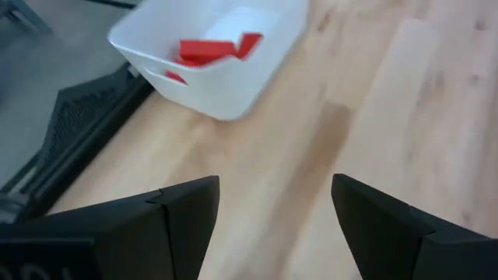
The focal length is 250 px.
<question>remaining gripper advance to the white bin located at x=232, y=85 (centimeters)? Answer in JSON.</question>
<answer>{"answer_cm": 12.8}</answer>
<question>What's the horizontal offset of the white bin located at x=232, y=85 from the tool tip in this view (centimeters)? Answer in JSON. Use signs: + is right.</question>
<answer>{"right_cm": -2.7}</answer>
